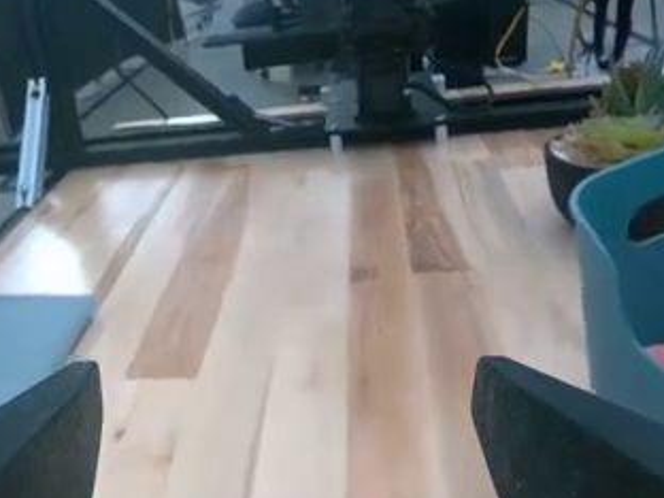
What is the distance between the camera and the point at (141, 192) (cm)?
Around 68.7 centimetres
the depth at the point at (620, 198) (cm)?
Around 32.0 centimetres
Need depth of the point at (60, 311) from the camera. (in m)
Around 0.452 metres
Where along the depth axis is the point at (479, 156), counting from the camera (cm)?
Around 69.3 centimetres
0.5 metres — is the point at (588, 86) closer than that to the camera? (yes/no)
No
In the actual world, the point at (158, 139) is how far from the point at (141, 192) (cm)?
Around 13.7 centimetres
